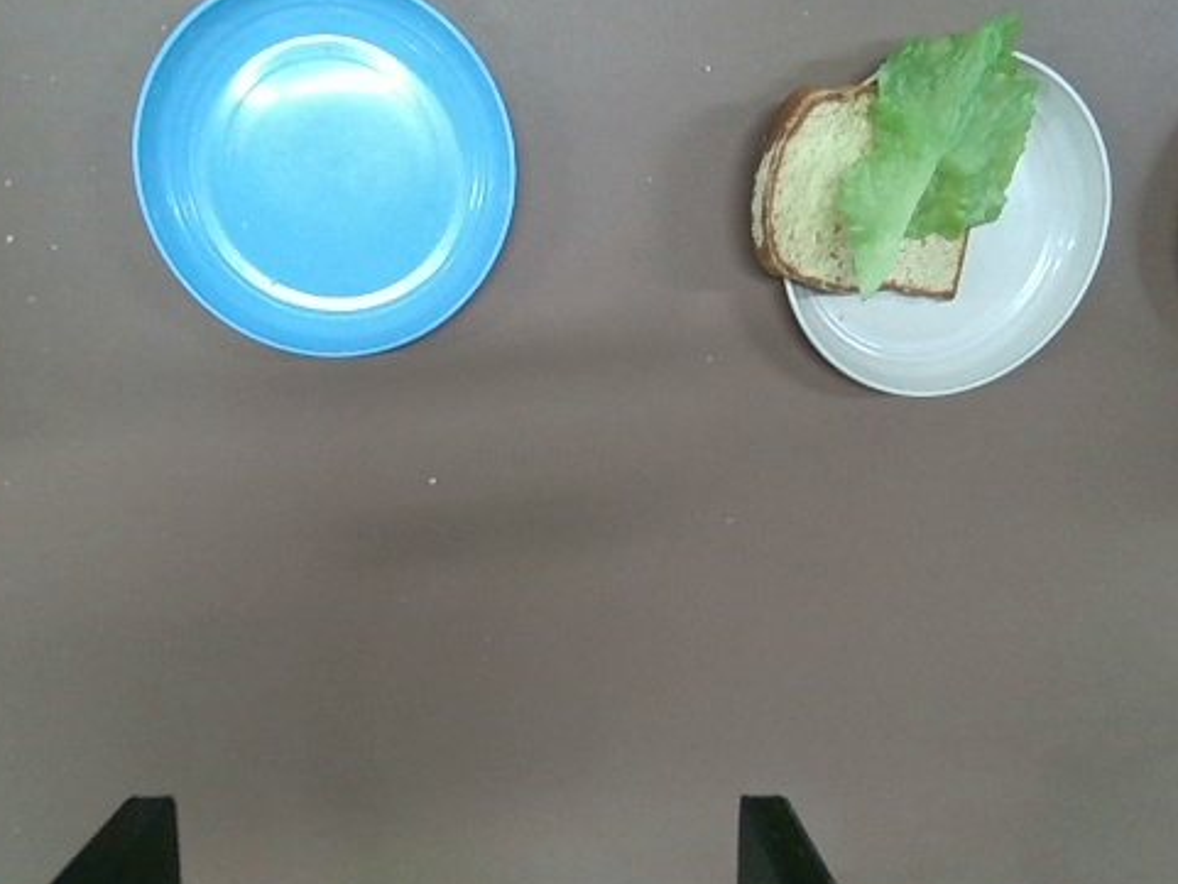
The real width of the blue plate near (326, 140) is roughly 19.9 centimeters.
